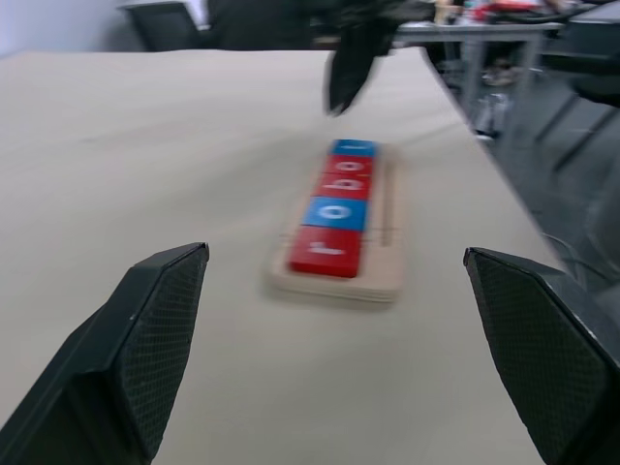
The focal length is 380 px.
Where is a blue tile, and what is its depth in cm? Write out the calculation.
Position in the image: (327, 212)
Edges: (306, 210), (365, 216)
Size in the image = √((365 - 306)² + (216 - 210)²) = 59 px
Real size ≈ 3.2 cm
Depth = focal length · real size / size in the image = 380 · 3.2 / 59 = 20.6 cm
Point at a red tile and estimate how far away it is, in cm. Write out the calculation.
Position in the image: (324, 251)
Edges: (292, 247), (359, 255)
Size in the image = √((359 - 292)² + (255 - 247)²) = 67 px
Real size ≈ 3.2 cm
Depth = focal length · real size / size in the image = 380 · 3.2 / 67 = 18.1 cm
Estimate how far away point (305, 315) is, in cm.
16.0
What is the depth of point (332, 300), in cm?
16.7
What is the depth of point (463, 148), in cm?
30.6
